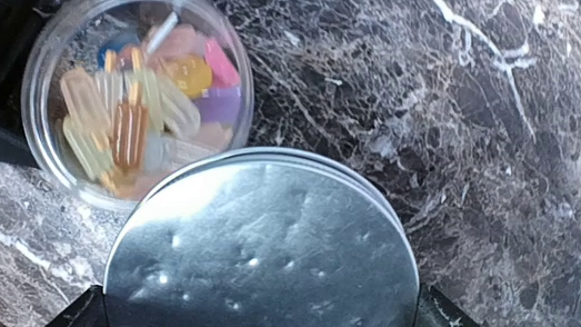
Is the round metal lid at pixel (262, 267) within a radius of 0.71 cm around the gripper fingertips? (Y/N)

N

